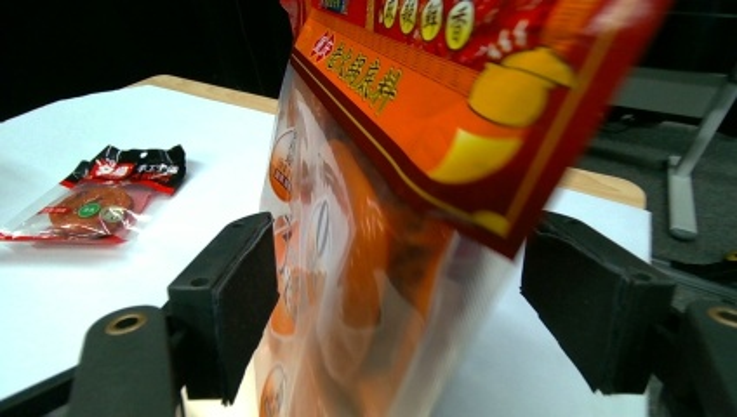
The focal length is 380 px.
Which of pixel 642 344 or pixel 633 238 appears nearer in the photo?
pixel 642 344

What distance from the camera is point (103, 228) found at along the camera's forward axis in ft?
1.047

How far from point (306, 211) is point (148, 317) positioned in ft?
0.223

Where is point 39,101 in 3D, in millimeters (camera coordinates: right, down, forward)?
(-959, -317, 1095)

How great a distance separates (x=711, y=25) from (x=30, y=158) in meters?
2.056

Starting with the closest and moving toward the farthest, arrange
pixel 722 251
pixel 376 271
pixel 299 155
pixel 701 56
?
pixel 376 271
pixel 299 155
pixel 722 251
pixel 701 56

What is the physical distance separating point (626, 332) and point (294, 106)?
0.141m

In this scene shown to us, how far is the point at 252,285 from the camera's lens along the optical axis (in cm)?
8.1

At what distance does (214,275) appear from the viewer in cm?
6.9

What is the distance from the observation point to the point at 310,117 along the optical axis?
5.12 inches

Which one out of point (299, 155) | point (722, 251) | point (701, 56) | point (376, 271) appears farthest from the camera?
point (701, 56)

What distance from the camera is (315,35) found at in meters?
0.160

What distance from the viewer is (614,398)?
224 millimetres

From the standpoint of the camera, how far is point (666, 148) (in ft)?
5.228

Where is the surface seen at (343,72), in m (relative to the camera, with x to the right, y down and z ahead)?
(-0.008, -0.045, 0.122)

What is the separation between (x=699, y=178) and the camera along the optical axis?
143.1 centimetres

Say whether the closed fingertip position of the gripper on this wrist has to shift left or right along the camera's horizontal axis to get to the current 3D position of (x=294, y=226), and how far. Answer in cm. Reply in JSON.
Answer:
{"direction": "left", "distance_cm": 3.8}

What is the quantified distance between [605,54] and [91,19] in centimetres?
153.2

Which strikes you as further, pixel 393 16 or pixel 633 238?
pixel 633 238

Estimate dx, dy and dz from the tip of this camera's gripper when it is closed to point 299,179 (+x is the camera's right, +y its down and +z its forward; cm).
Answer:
(-3.6, -2.0, 3.7)

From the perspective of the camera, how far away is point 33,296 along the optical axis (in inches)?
11.22

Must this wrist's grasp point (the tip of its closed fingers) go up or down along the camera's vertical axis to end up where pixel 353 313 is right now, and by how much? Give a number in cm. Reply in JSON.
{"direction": "down", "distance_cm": 1.8}

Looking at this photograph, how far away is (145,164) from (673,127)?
2138mm

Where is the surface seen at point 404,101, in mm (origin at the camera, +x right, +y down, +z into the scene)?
(8, -25, 85)

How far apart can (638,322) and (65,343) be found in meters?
0.321

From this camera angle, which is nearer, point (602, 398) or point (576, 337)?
point (576, 337)

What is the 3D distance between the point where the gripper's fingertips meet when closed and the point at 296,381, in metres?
0.065
